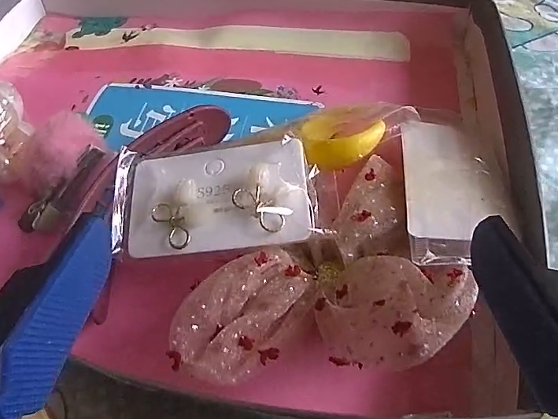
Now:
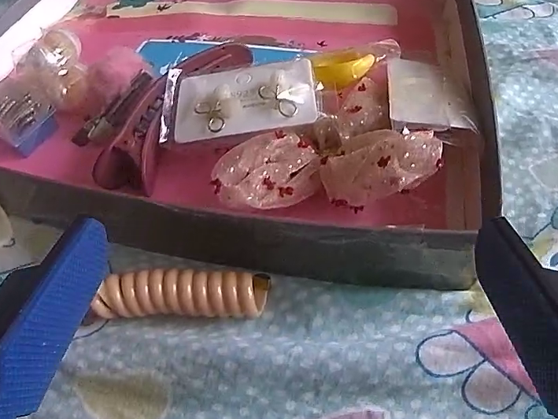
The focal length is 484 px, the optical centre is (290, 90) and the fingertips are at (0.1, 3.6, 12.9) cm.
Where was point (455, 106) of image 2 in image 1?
[489, 201]
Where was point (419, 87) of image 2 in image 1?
[445, 178]
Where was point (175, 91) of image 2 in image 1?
[129, 184]
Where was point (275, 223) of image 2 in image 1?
[254, 407]
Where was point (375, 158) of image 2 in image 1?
[389, 321]
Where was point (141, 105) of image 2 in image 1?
[96, 188]
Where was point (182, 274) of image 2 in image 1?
out of view
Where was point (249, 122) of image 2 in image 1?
[222, 235]
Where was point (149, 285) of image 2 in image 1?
out of view
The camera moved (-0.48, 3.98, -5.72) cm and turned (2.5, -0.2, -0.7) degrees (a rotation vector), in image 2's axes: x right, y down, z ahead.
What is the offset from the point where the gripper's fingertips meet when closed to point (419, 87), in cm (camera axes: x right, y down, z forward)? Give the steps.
Same point in image 1: (445, 178)
Lens distortion: small
Without the rotation = (445, 178) rotated by (-2.5, 0.2, 0.7) degrees = (447, 202)
Shift in y = 202 - 87 = 115 px
Pixels from centre = 202 - 90 = 112 px
Depth = (focal length * move down - pixels from centre * move ahead) / shift = (484 * 3.98 - 112 * (-5.72)) / 115 = (1926.32 - (-640.64)) / 115 = 2566.96 / 115 = 22.3 cm
Right of the camera ~ 6.1 cm
Down from the camera ~ -0.2 cm
From the fingertips = (right, down, depth) - fingertips = (6.1, -0.2, 22.3) - (0.1, 3.6, 12.9) = (6.0, -3.8, 9.4) cm
Is that point where the fingertips would close? no
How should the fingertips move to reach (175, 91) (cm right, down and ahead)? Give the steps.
Same point in image 1: (129, 184)
Lens distortion: small
Without the rotation = (129, 184) rotated by (-2.5, 0.2, 0.7) degrees = (128, 204)
Shift in y = 204 - 91 = 113 px
Pixels from centre = 204 - 90 = 114 px
Depth = (focal length * move down - pixels from centre * move ahead) / shift = (484 * 3.98 - 114 * (-5.72)) / 113 = (1926.32 - (-652.08)) / 113 = 2578.4 / 113 = 22.8 cm
Right of the camera = (x - centre x) * depth / focal length = (175 - 290) * 22.8 / 484 = -5.4 cm
Down from the camera = (y - centre y) * depth / focal length = (91 - 90) * 22.8 / 484 = 0.0 cm
From the fingertips = (right, down, depth) - fingertips = (-5.4, 0.0, 22.8) - (0.1, 3.6, 12.9) = (-5.5, -3.6, 9.9) cm
Is that point where the fingertips would close? no
